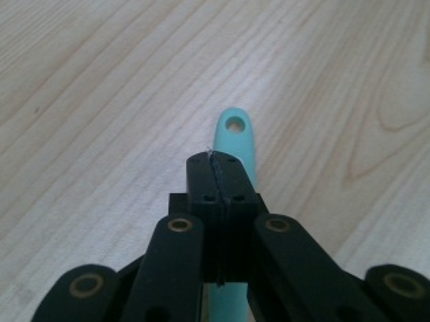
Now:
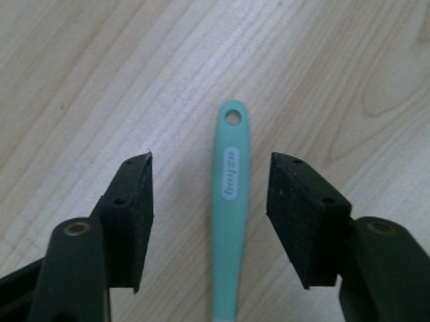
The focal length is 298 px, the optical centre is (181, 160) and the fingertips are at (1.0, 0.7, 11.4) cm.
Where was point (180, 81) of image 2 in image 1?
[175, 87]
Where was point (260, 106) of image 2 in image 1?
[266, 116]
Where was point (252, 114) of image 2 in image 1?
[257, 124]
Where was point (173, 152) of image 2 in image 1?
[164, 163]
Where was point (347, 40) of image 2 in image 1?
[352, 55]
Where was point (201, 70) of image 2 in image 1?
[200, 77]
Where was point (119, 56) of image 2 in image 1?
[110, 61]
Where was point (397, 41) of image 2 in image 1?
[404, 59]
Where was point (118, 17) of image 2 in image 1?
[112, 25]
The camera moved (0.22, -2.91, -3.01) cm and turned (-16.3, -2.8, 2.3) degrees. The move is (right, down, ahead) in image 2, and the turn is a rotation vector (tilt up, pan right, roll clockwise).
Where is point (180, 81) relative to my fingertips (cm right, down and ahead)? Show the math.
In image 1: (175, 87)
Lens distortion: small
Corrected for the turn = (175, 87) rotated by (16.3, 2.8, -2.3) degrees = (185, -12)
Disparity in y = -12 − 81 = -93 px
Pixels from centre = -12 − 160 = -172 px
Depth = (focal length × move down − pixels from centre × move ahead) ÷ disparity = (298 × (-2.91) − (-172) × (-3.01)) ÷ (-93) = (-867.18 − 517.72) ÷ (-93) = -1384.9 ÷ (-93) = 14.9 cm
Right of the camera = (x − centre x) × depth ÷ focal length = (180 − 181) × 14.9 ÷ 298 = -0.1 cm
Down from the camera = (y − centre y) × depth ÷ focal length = (81 − 160) × 14.9 ÷ 298 = -4.0 cm
From the fingertips = (right, down, depth) − fingertips = (-0.1, -4.0, 14.9) − (1.0, 0.7, 11.4) = (-1.1, -4.7, 3.5) cm
Would closing now pinch that exact spot? no
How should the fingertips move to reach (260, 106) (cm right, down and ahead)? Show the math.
In image 1: (266, 116)
Lens distortion: small
Corrected for the turn = (266, 116) rotated by (16.3, 2.8, -2.3) degrees = (287, 17)
Disparity in y = 17 − 106 = -89 px
Pixels from centre = 17 − 160 = -143 px
Depth = (focal length × move down − pixels from centre × move ahead) ÷ disparity = (298 × (-2.91) − (-143) × (-3.01)) ÷ (-89) = (-867.18 − 430.43) ÷ (-89) = -1297.61 ÷ (-89) = 14.6 cm
Right of the camera = (x − centre x) × depth ÷ focal length = (260 − 181) × 14.6 ÷ 298 = 3.9 cm
Down from the camera = (y − centre y) × depth ÷ focal length = (106 − 160) × 14.6 ÷ 298 = -2.6 cm
From the fingertips = (right, down, depth) − fingertips = (3.9, -2.6, 14.6) − (1.0, 0.7, 11.4) = (2.9, -3.3, 3.2) cm
Would closing now pinch that exact spot? no
